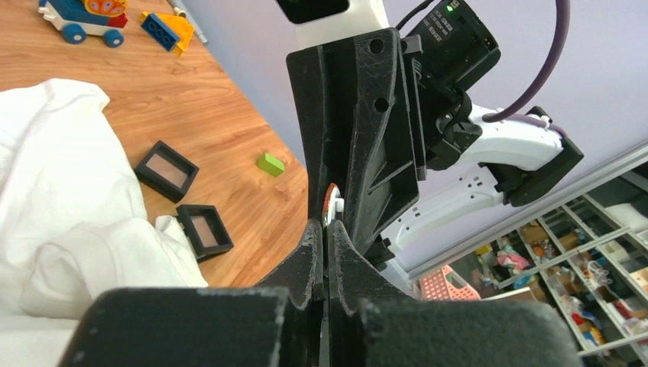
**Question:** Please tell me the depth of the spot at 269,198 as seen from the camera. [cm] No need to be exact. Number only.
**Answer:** 63

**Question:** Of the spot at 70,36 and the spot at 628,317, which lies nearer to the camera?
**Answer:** spot at 70,36

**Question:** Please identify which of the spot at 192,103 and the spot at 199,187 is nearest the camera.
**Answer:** spot at 199,187

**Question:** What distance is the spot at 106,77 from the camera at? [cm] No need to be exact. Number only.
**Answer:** 49

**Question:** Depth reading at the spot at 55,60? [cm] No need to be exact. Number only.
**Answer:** 43

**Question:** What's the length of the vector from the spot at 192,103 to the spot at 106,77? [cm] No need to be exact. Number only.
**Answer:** 15

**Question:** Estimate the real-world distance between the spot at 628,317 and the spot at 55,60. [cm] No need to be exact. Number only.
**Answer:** 512

